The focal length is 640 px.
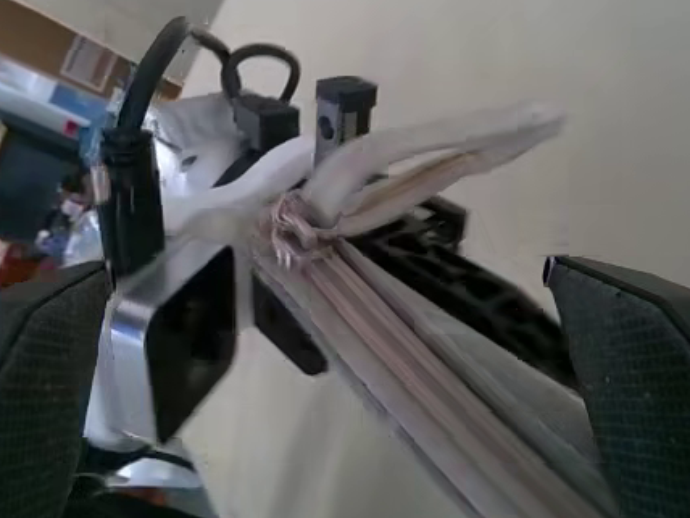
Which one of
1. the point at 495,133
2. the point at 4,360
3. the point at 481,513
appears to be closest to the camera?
the point at 4,360

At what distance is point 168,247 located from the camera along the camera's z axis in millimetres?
160

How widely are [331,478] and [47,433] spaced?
0.783 feet

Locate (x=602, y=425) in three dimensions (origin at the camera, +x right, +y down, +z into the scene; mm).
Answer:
(35, 23, 90)

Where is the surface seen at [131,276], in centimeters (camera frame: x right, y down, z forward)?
(-5.2, 0.4, 15.2)

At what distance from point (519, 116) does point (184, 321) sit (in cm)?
8.9

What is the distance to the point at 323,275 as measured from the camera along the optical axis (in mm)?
132

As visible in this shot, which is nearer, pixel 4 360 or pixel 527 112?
pixel 4 360

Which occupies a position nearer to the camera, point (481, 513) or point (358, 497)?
point (481, 513)

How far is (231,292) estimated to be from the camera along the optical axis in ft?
0.549

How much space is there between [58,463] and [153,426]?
80 mm

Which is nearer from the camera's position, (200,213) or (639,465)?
(639,465)

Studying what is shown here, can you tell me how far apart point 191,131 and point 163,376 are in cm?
11.3

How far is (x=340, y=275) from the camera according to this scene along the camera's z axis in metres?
0.131

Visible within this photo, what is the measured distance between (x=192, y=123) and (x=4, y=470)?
188 millimetres

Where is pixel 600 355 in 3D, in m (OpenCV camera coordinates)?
(0.035, 0.013, 0.091)

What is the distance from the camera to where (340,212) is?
14.1 centimetres

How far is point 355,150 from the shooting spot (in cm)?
13.5

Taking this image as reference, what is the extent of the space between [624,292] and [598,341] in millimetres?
10

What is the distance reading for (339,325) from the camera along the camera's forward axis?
121 millimetres

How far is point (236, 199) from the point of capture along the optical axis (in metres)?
0.165

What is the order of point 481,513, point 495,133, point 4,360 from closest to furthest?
1. point 4,360
2. point 481,513
3. point 495,133

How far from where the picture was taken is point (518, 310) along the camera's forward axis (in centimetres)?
13.9
